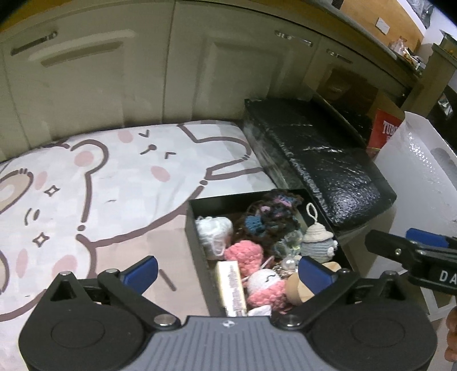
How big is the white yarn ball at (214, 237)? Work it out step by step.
Actual size ≈ 5.5 cm
Endpoints: (214, 217), (214, 260)
Apparent size = 260 − 217 = 43 px
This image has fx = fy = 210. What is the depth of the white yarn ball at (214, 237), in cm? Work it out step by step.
Depth = focal length × actual size / apparent size = 210 × 5.5 / 43 = 26.9 cm
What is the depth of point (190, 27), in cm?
28.5
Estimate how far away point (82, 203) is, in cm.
29.8
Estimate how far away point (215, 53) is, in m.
0.351
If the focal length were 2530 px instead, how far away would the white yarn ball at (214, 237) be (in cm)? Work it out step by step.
Depth = focal length × actual size / apparent size = 2530 × 5.5 / 43 = 323.6 cm
